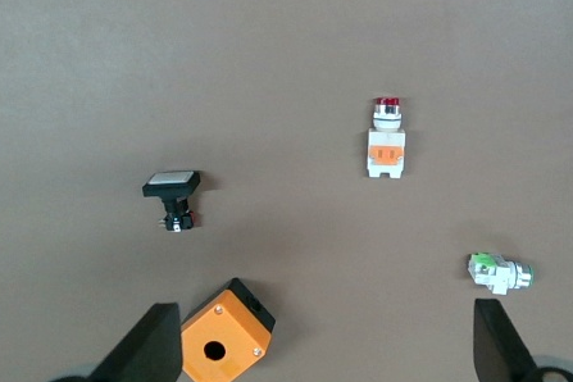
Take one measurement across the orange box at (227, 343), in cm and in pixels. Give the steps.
Real span ~ 7.8 cm
Edges: (198, 309), (248, 367)
Span in the image = sqrt((248 - 198)**2 + (367 - 309)**2) = 77 px
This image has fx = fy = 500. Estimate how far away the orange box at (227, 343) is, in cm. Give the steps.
Depth = focal length * real span / span in the image = 500 * 7.8 / 77 = 50.6 cm
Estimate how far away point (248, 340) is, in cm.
49.6
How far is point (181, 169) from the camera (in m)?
0.54
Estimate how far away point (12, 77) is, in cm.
52.2
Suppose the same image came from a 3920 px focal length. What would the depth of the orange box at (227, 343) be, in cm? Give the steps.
Depth = focal length * real span / span in the image = 3920 * 7.8 / 77 = 397.1 cm
